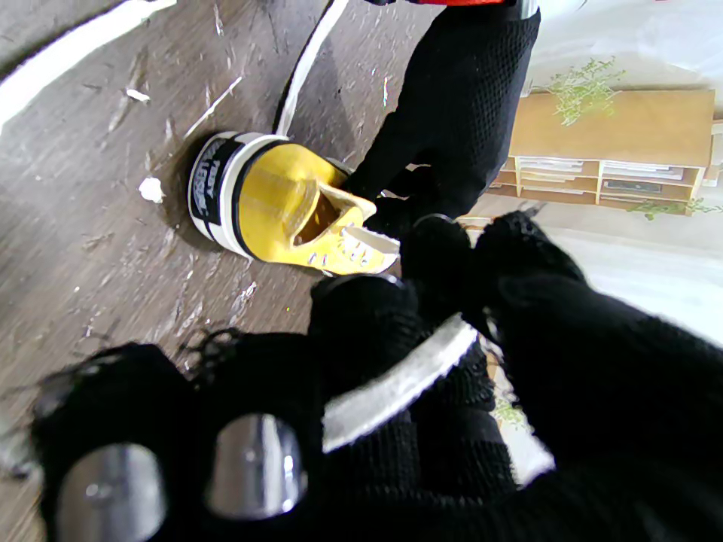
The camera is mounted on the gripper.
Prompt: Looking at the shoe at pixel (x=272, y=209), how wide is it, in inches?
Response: ~2.5 in.

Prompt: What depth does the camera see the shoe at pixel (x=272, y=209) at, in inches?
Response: ~8.3 in.

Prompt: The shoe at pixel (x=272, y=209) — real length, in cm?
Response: ~10.0 cm.

